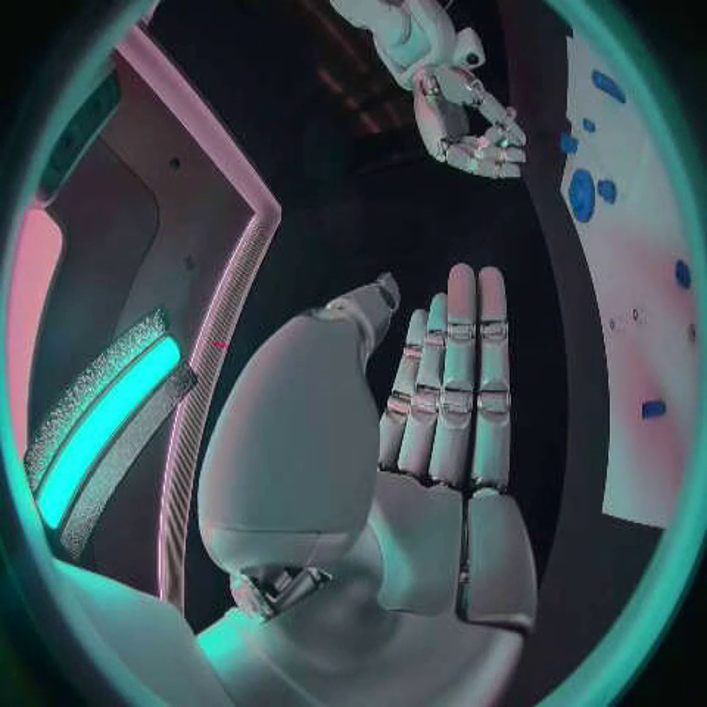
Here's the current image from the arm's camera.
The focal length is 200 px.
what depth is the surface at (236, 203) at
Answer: 140.0 cm.
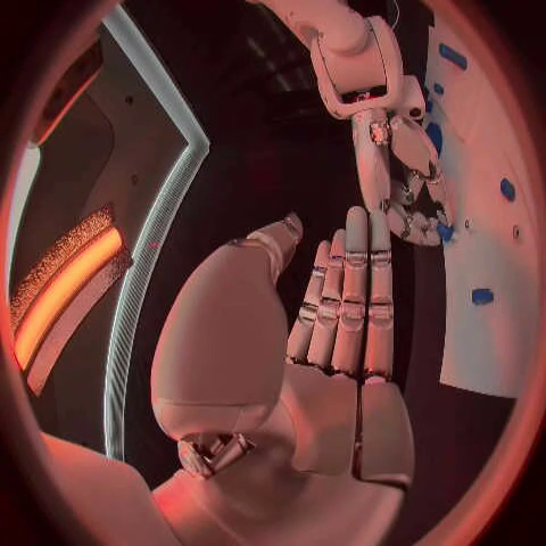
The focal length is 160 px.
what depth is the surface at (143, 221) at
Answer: 111.8 cm.
